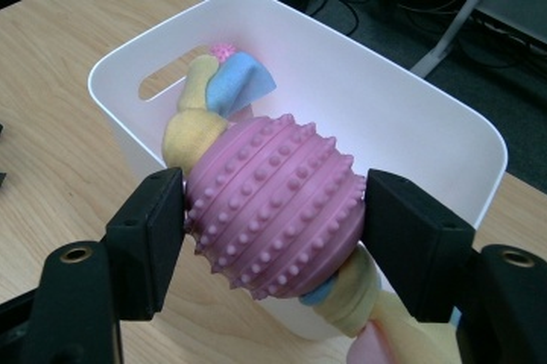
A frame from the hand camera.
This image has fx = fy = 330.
the ridged pink toy near (275, 187) width (real): 0.050m.
